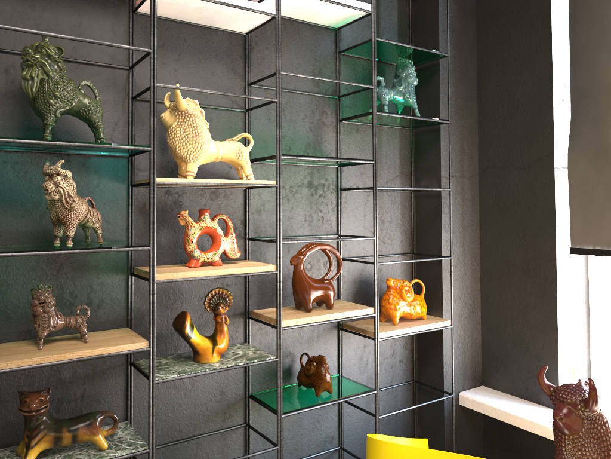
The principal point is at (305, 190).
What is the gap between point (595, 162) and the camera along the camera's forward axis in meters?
2.35

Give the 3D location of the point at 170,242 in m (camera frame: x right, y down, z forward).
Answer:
(-0.54, 0.21, 2.10)

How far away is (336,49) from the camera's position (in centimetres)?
258

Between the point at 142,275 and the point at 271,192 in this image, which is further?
the point at 271,192

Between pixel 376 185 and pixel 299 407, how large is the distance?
982 mm

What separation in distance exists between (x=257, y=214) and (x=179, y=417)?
0.88 m

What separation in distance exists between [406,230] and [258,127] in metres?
1.01

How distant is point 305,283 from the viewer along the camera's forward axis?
223cm

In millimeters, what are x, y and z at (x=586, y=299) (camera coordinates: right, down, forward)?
(1404, 538, 2634)

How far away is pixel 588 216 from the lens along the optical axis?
238 centimetres

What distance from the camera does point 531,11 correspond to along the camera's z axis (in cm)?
262

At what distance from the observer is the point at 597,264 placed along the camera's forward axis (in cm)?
262

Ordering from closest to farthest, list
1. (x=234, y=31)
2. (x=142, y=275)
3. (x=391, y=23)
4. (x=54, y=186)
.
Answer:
(x=54, y=186)
(x=142, y=275)
(x=234, y=31)
(x=391, y=23)

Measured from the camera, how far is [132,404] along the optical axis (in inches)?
78.3

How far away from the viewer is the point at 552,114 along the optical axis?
2.53m

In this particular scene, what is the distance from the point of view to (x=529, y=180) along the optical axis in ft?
8.60

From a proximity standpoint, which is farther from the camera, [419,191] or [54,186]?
[419,191]

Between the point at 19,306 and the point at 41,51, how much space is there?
0.86 meters

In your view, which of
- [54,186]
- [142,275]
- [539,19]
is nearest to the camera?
[54,186]

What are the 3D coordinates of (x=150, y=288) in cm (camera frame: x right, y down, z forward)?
(-52, 33, 178)

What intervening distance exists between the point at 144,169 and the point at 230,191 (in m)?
0.37

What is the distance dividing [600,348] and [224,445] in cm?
186

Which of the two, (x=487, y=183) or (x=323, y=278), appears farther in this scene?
(x=487, y=183)
